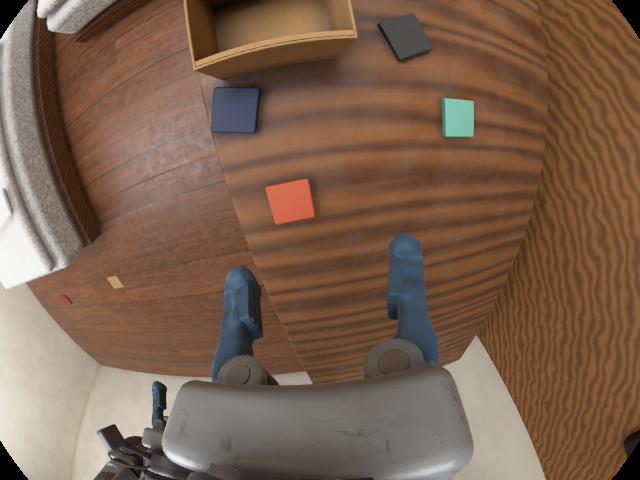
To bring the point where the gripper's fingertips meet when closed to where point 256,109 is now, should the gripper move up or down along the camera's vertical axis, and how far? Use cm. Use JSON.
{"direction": "up", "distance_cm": 17.7}

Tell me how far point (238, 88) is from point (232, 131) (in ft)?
0.188

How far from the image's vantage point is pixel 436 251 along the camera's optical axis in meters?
0.425

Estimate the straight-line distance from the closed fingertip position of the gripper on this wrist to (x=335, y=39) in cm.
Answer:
19.3

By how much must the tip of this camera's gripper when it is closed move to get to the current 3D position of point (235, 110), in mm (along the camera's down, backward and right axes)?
(-177, -118, -107)

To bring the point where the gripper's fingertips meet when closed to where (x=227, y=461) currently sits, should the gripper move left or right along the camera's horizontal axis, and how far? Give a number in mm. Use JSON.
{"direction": "left", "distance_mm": 19}

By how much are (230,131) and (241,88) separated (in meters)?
0.058

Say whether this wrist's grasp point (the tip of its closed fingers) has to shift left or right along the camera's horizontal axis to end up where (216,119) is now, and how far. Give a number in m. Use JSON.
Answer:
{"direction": "left", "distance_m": 0.133}

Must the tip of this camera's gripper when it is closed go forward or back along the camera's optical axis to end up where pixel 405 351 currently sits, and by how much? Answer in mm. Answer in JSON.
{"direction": "back", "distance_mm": 64}

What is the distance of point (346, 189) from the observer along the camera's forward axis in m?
0.332

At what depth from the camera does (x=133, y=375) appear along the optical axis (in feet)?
6.753

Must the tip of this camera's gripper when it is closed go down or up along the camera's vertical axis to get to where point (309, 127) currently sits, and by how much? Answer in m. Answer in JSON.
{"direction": "up", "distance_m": 0.164}

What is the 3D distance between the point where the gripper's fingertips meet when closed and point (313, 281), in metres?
0.309

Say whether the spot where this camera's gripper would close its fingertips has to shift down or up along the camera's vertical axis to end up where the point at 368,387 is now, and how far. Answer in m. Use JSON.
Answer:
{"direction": "down", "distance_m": 0.016}

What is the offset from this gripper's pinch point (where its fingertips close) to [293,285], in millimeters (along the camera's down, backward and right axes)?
(72, -302, -51)

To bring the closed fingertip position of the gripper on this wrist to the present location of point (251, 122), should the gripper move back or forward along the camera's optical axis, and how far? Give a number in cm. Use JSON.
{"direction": "forward", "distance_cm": 13.0}

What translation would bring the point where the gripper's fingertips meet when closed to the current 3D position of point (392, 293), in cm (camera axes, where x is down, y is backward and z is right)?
(0.6, 4.1, 2.7)

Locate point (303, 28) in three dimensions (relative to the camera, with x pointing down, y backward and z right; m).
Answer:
(-0.265, -0.197, -0.021)

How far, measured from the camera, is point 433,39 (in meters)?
0.210

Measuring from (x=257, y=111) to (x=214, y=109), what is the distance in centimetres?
5.7
